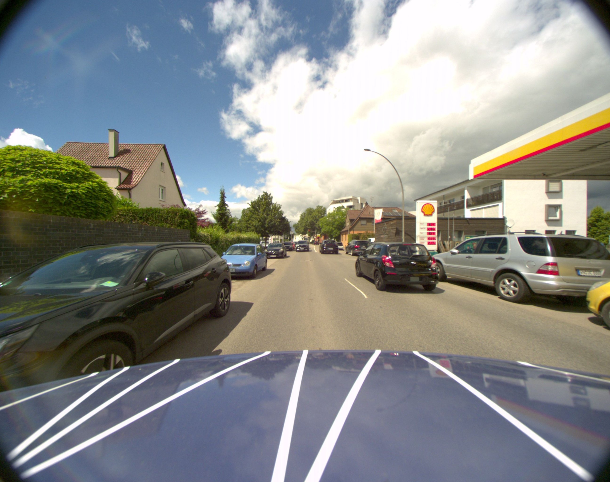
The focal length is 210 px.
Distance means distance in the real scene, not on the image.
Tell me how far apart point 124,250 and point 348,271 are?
31.1 ft

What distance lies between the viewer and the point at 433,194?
34.1 m

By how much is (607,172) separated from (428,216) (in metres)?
9.29

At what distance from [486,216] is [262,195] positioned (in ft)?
96.6

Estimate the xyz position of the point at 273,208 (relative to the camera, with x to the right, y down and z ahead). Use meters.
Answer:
(-4.97, -5.36, 32.68)

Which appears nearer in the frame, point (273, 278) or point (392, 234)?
point (273, 278)

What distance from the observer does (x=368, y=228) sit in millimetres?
44092

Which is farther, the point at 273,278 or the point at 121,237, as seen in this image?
the point at 273,278

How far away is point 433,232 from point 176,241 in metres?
19.5

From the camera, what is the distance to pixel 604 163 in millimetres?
9418

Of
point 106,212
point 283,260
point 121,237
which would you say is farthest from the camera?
point 283,260

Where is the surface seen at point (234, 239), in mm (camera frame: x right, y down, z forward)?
(-5527, -294, 16507)

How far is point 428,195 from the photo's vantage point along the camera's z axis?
35.0 metres

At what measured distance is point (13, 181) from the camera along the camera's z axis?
5326 millimetres

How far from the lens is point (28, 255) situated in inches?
167

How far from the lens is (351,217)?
154 feet

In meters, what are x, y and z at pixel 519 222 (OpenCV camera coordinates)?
(21.75, -2.07, 21.82)

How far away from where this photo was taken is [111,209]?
740 cm

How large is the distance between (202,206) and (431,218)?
61.9 feet

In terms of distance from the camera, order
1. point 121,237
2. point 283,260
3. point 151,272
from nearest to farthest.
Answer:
point 151,272 → point 121,237 → point 283,260

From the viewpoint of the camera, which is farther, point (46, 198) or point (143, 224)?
point (143, 224)

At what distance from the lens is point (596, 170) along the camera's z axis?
1045 centimetres

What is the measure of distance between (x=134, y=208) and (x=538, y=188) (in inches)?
1374
